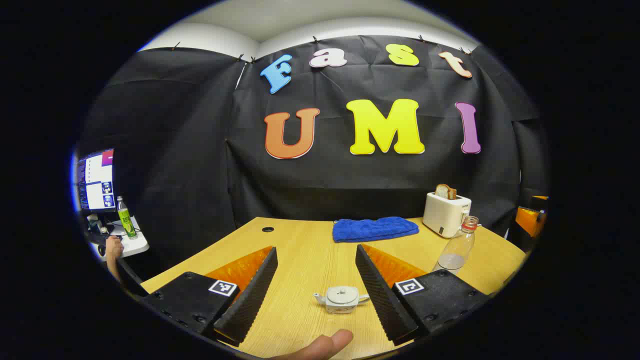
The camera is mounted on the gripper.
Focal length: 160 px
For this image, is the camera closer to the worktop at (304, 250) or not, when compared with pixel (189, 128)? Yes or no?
Yes.
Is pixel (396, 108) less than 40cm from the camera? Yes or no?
No.
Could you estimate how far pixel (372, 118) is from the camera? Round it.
Around 63cm.
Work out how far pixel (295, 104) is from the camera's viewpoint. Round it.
I'd estimate 75cm.
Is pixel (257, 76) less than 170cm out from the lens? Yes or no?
Yes.
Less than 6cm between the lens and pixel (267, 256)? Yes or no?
No.
